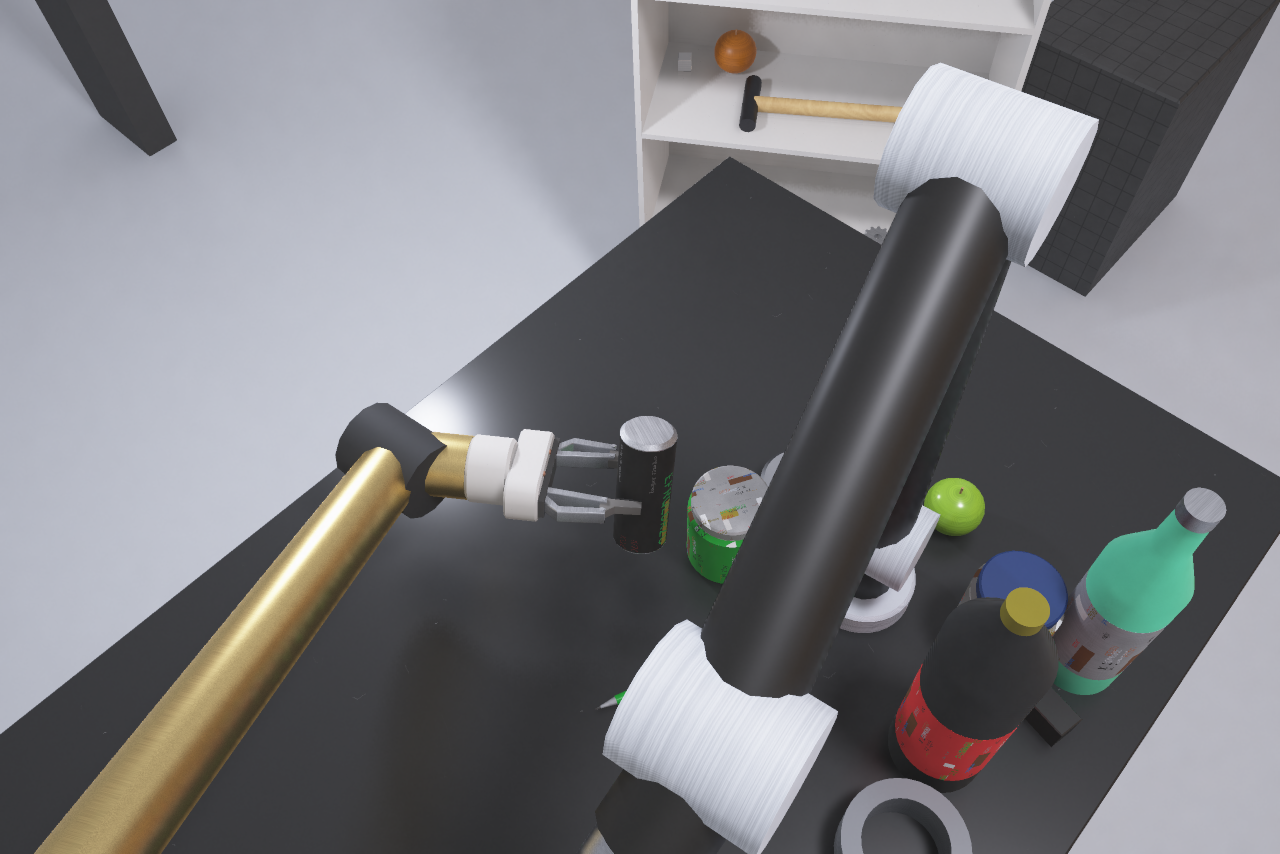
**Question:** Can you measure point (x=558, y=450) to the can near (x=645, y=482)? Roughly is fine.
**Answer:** approx 11 cm

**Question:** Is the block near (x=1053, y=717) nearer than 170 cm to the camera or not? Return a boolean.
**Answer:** True

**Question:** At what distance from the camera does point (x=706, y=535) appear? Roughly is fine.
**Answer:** I'd estimate 101 cm.

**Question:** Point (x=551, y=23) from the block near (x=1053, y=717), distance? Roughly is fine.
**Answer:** ~226 cm

